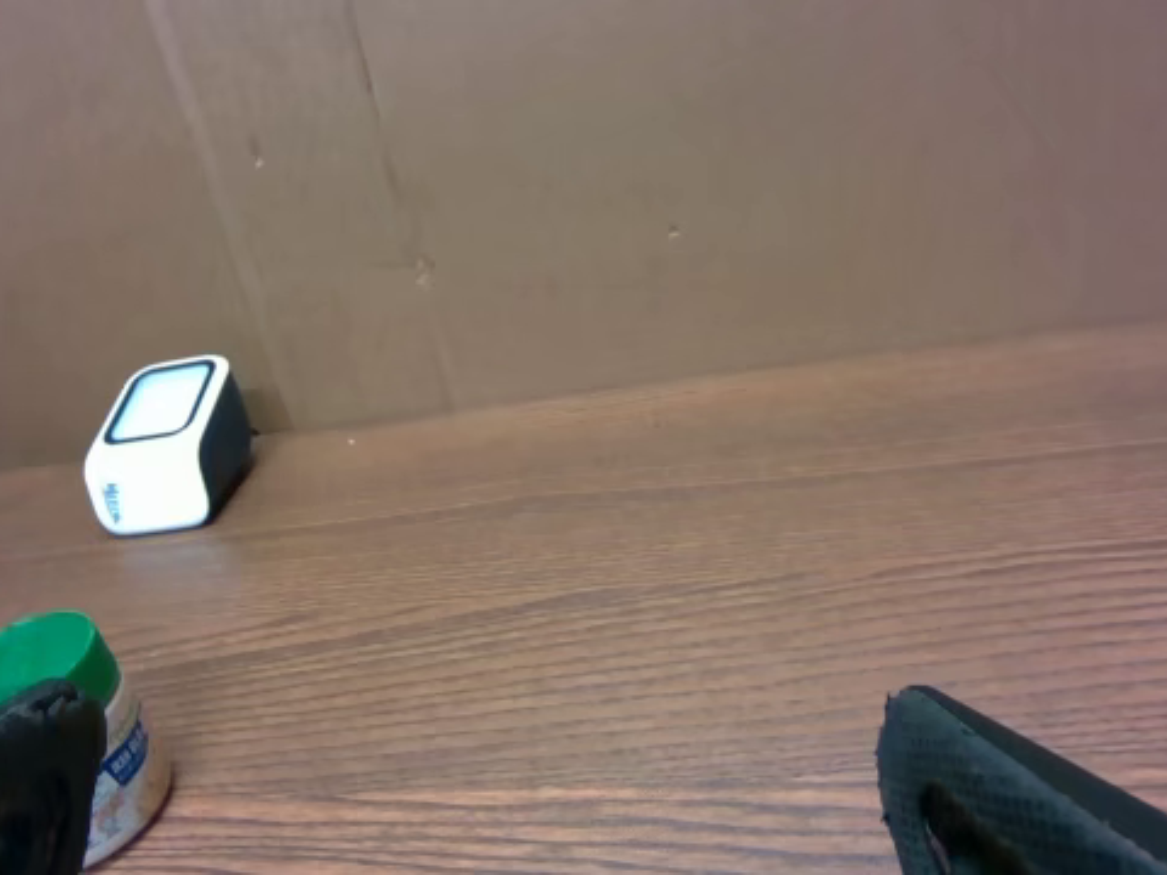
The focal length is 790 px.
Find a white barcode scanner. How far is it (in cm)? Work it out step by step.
Pixel: (168, 460)
Opposite edges: (87, 459), (250, 432)
Apparent size = sqrt((250 - 87)^2 + (459 - 432)^2) = 165 px
Real size ≈ 11.9 cm
Depth = focal length * real size / apparent size = 790 * 11.9 / 165 = 57.0 cm
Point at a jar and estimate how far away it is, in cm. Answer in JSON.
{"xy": [52, 645], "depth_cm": 31.1}
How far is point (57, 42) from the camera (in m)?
0.574
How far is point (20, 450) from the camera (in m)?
0.754
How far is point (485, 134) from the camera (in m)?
0.561
